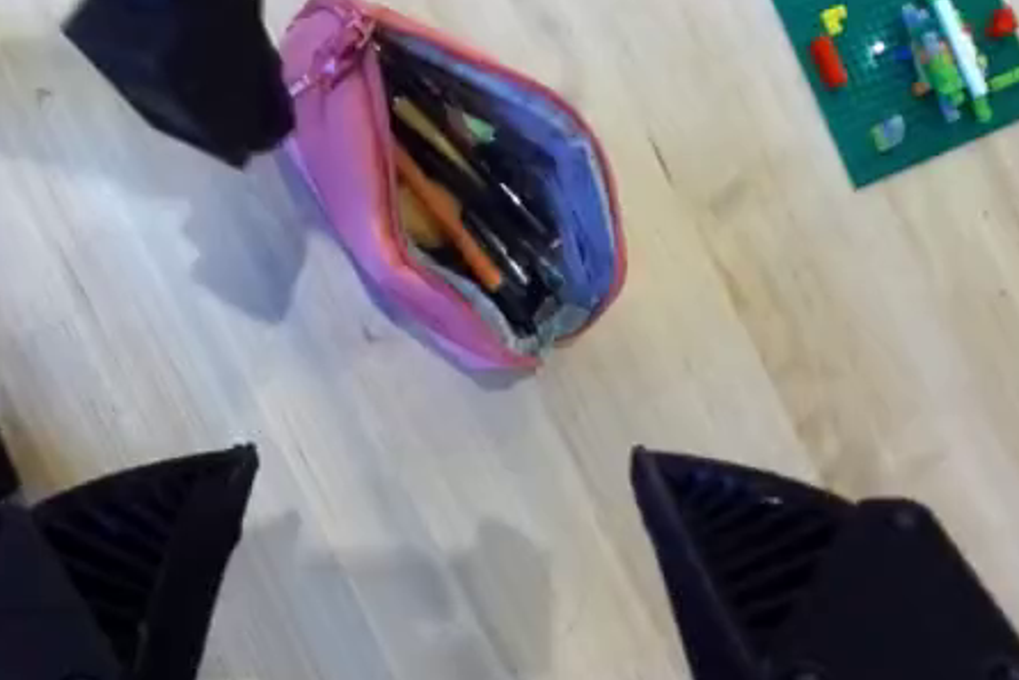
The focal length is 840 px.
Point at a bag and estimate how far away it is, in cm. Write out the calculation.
Position in the image: (397, 92)
Endpoints: (283, 43), (604, 308)
Apparent span = √((604 − 283)² + (308 − 43)²) = 416 px
Physical span ≈ 21.5 cm
Distance from the camera = focal length × physical span ÷ apparent span = 840 × 21.5 ÷ 416 = 43.4 cm
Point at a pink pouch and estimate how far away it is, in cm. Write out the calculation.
Position in the image: (342, 143)
Endpoints: (353, 259), (531, 80)
Apparent span = √((531 − 353)² + (259 − 80)²) = 252 px
Physical span ≈ 12.2 cm
Distance from the camera = focal length × physical span ÷ apparent span = 840 × 12.2 ÷ 252 = 40.7 cm
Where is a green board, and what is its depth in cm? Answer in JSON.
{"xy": [875, 95], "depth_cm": 53.9}
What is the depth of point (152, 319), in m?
0.454
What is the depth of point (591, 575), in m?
0.485
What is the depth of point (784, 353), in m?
0.517
